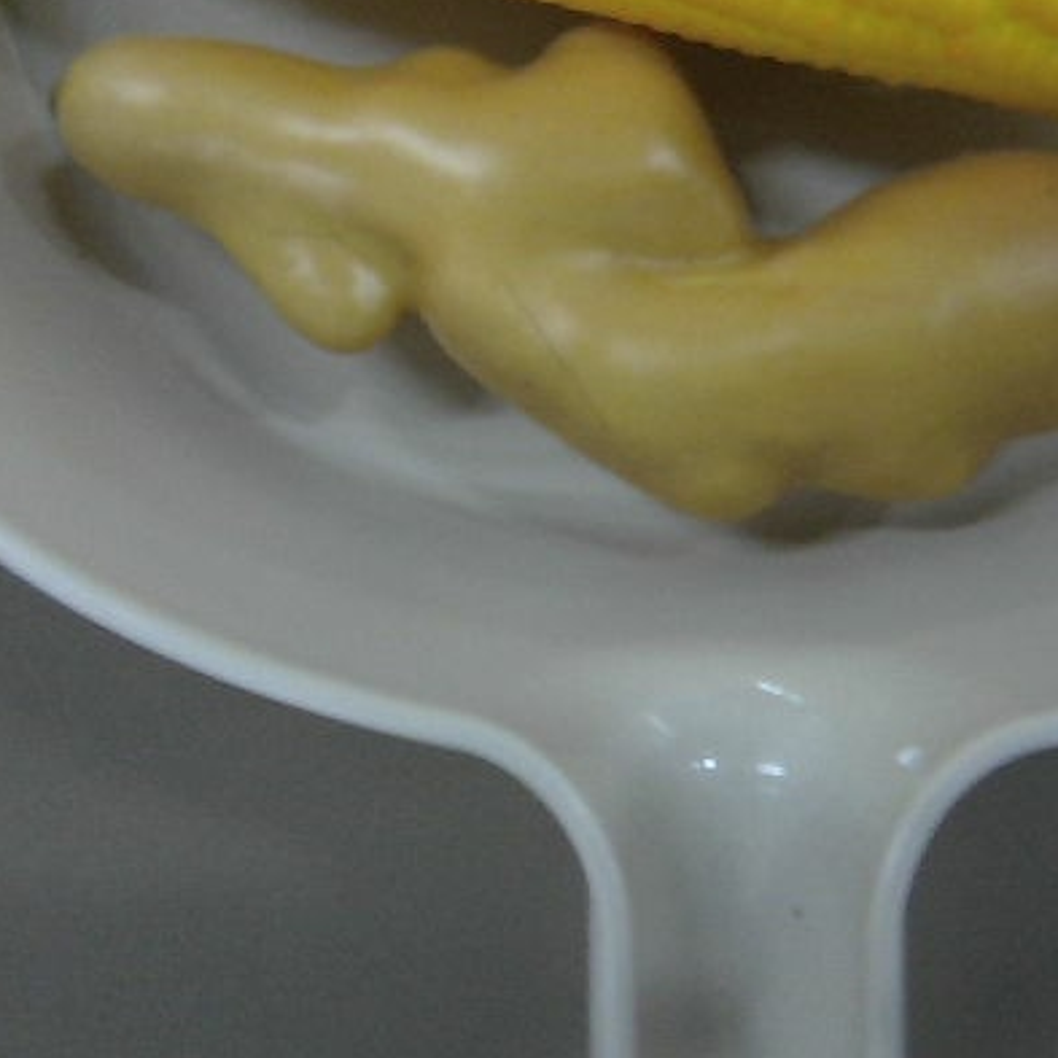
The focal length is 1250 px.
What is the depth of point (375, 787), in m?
0.195
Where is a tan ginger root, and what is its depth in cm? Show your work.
Position in the image: (553, 205)
Opposite edges: (541, 421), (650, 44)
Span in the image = √((650 - 541)² + (421 - 44)²) = 392 px
Real span ≈ 4.8 cm
Depth = focal length · real span / span in the image = 1250 · 4.8 / 392 = 15.3 cm
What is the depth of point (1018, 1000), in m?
0.210
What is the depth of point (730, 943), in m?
0.146
